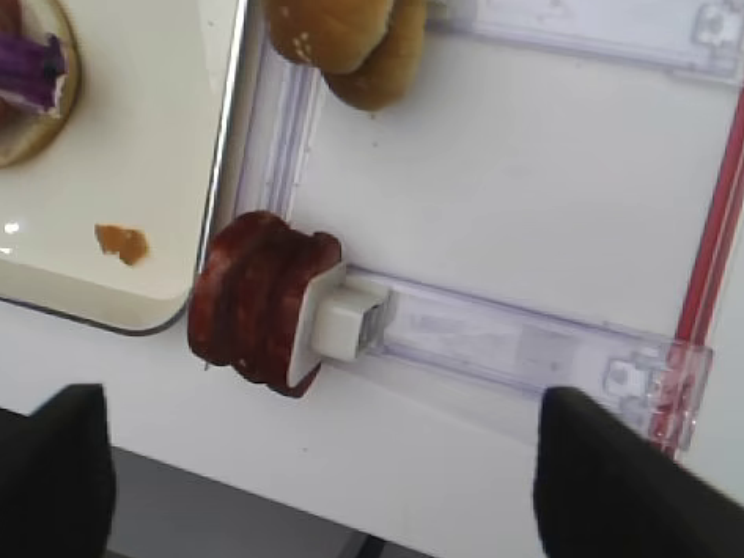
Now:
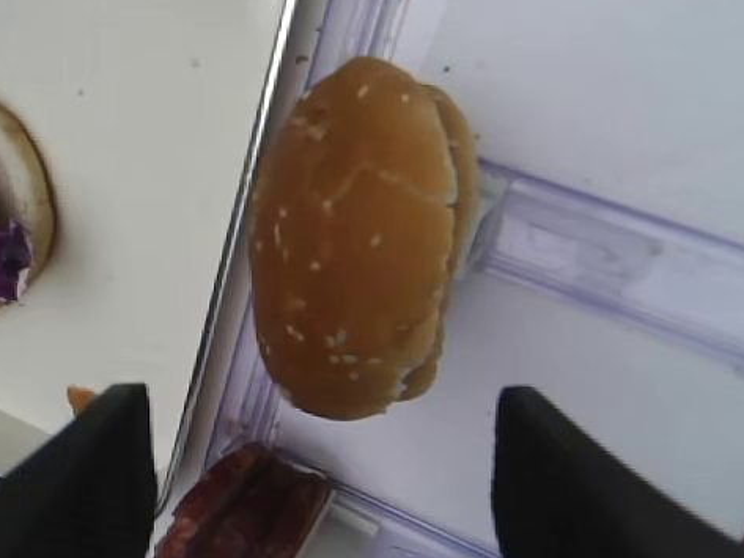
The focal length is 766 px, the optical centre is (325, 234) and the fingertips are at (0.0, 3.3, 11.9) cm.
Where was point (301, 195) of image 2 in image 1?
out of view
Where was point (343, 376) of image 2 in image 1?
out of view
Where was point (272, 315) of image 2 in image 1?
out of view
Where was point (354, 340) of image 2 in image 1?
out of view
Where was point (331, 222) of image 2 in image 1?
out of view
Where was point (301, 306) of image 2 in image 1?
out of view
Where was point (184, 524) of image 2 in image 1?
[220, 258]
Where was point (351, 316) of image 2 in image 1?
out of view
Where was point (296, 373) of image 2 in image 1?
[310, 1]
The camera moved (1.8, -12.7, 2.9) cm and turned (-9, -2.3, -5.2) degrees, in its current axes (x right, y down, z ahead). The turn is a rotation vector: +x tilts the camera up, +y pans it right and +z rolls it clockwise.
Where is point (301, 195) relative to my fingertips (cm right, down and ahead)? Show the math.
Match in image 1: out of view, so can't triangulate
Estimated depth: about 16.7 cm
Right of the camera = (x - centre x) * depth / focal length = (301 - 325) * 16.7 / 766 = -0.5 cm
Down from the camera = (y - centre y) * depth / focal length = (195 - 234) * 16.7 / 766 = -0.9 cm
Offset = (right, down, depth) - fingertips = (-0.5, -0.9, 16.7) - (0.0, 3.3, 11.9) = (-0.5, -4.2, 4.8) cm
Between the fingers? no
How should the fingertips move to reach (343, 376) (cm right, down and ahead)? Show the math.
Match in image 1: out of view, so can't triangulate
Estimated depth: about 15.8 cm
Right of the camera = (x - centre x) * depth / focal length = (343 - 325) * 15.8 / 766 = 0.4 cm
Down from the camera = (y - centre y) * depth / focal length = (376 - 234) * 15.8 / 766 = 2.9 cm
Offset = (right, down, depth) - fingertips = (0.4, 2.9, 15.8) - (0.0, 3.3, 11.9) = (0.4, -0.4, 3.9) cm
Between the fingers? no
